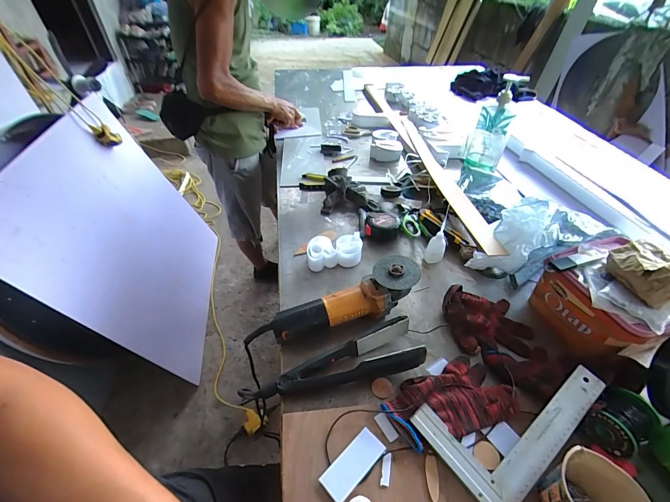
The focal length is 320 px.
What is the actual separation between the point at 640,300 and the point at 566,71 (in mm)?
2334

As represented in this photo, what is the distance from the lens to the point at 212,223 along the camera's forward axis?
1897 millimetres

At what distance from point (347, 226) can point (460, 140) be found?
1.760 feet

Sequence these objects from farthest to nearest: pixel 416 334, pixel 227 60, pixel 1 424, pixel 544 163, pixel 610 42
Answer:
pixel 610 42 → pixel 544 163 → pixel 227 60 → pixel 416 334 → pixel 1 424

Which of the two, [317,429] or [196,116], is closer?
[317,429]

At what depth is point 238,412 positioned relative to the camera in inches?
46.18

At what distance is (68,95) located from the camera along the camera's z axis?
1154 mm

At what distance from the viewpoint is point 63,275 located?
0.89 metres

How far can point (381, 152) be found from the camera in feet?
3.51

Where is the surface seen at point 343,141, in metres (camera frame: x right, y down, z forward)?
(0.030, -0.397, 1.157)

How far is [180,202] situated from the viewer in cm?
159.6

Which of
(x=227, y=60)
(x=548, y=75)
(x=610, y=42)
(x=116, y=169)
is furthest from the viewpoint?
(x=548, y=75)

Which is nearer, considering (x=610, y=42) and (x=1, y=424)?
(x=1, y=424)

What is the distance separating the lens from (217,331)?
1.43 m

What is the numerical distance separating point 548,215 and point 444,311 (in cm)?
24.6

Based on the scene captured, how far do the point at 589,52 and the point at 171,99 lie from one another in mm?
2477

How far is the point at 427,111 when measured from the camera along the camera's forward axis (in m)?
1.29

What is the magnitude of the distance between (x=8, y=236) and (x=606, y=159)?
7.838ft

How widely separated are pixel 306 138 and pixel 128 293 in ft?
2.69

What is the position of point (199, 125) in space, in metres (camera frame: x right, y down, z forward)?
(-0.399, -0.370, 0.941)

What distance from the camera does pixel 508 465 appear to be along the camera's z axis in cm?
42.0

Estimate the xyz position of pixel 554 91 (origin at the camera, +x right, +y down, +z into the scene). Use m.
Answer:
(1.526, -1.110, 2.215)

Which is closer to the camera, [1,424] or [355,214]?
[1,424]
